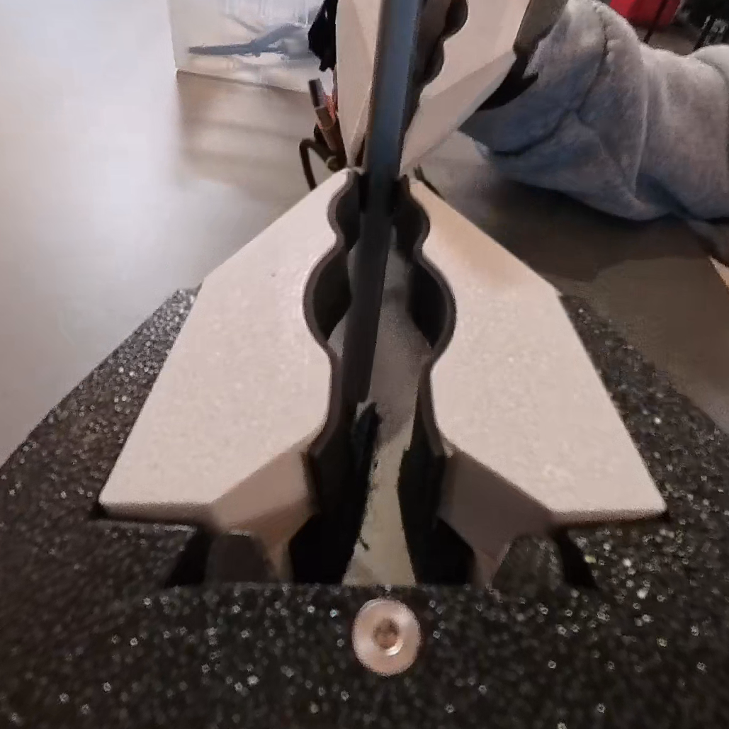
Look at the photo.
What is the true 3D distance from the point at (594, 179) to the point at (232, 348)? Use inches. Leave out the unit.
11.7

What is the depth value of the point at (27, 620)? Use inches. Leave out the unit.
2.4

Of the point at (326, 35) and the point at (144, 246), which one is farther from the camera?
point at (144, 246)

